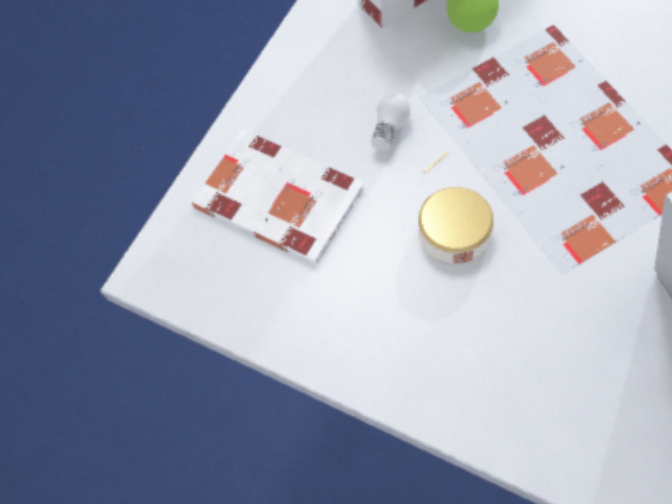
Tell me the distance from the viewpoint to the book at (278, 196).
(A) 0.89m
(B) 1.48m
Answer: A
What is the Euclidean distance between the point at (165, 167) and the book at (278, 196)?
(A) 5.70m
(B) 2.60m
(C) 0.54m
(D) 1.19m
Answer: D
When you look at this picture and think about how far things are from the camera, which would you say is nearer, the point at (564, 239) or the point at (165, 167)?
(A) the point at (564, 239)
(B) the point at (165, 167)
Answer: A
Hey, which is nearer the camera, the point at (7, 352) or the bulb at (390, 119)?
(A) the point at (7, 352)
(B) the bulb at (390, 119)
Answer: B
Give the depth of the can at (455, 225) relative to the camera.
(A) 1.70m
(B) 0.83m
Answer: B
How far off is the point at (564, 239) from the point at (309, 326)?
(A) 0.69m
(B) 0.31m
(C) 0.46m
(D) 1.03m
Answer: B
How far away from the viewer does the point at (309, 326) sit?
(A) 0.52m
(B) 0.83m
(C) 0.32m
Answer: B
